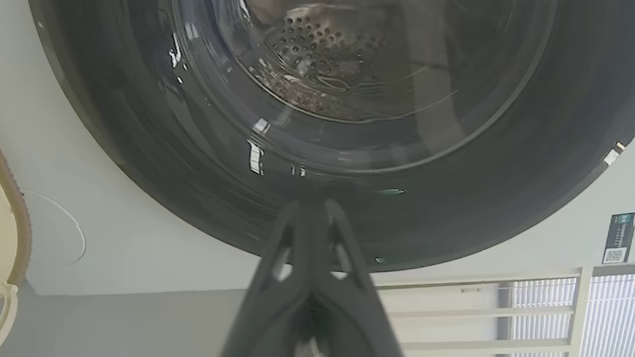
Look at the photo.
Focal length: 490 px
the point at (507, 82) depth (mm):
380
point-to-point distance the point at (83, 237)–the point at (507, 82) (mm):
452
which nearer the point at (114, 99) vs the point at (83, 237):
point at (114, 99)
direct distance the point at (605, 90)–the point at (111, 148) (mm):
385
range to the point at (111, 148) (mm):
402
